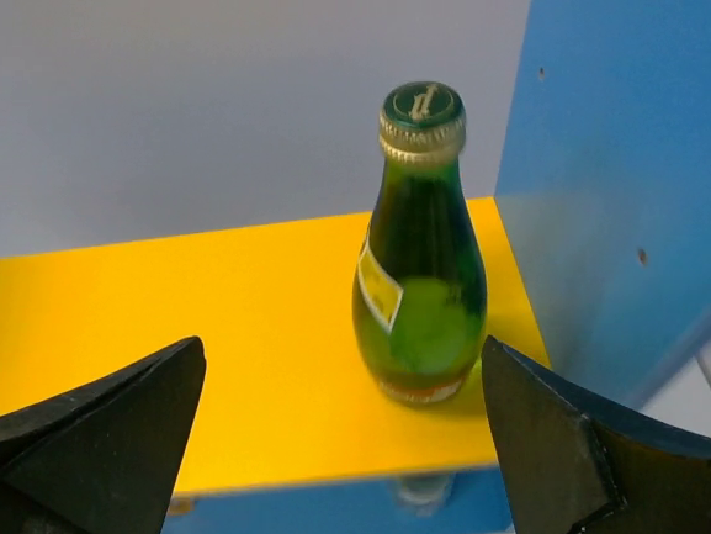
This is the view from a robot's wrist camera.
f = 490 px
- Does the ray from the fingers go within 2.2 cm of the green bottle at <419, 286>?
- no
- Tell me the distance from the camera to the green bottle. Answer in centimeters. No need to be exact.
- about 20 cm
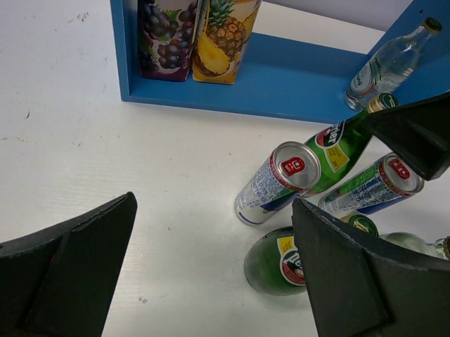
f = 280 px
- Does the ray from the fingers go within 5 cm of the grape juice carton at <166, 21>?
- no
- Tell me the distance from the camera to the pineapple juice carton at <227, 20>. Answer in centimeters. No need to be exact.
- about 35 cm
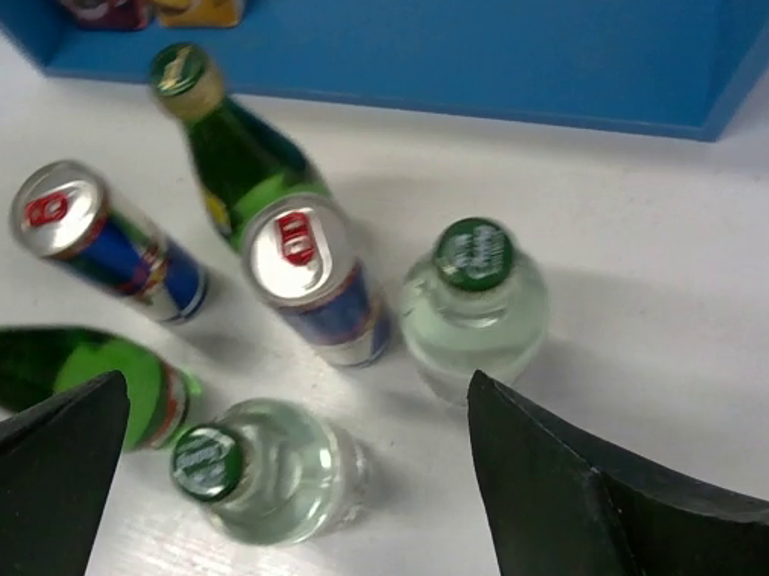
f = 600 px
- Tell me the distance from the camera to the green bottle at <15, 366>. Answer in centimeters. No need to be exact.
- about 26 cm
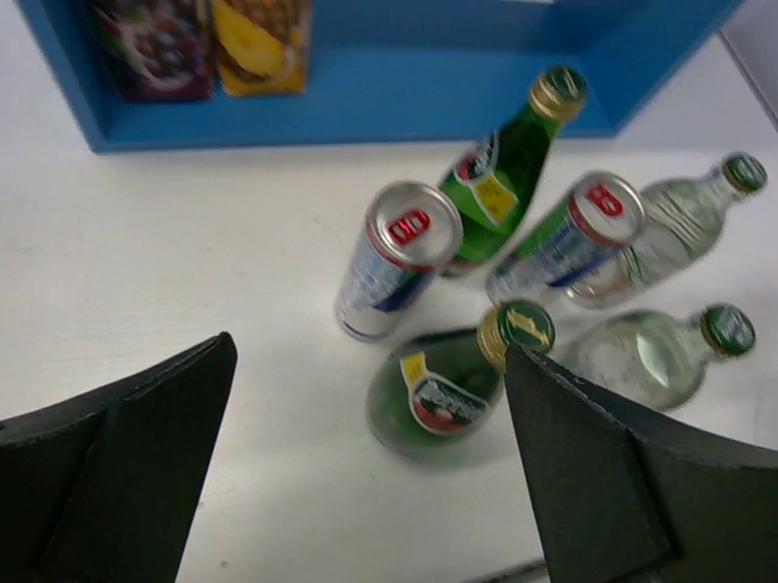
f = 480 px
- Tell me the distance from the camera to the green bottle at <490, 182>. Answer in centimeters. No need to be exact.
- about 29 cm
